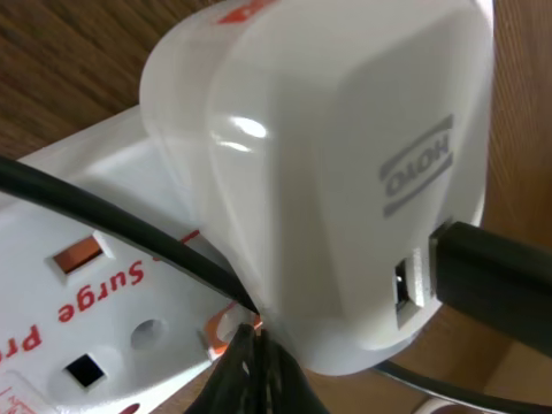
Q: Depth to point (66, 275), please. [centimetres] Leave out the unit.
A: 6.1
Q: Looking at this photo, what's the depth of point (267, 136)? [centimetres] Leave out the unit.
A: 3.9
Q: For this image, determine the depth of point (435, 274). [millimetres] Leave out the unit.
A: 63
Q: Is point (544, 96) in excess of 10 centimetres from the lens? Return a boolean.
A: true
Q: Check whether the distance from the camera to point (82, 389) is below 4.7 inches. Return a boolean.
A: true
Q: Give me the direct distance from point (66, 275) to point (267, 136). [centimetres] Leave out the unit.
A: 4.6
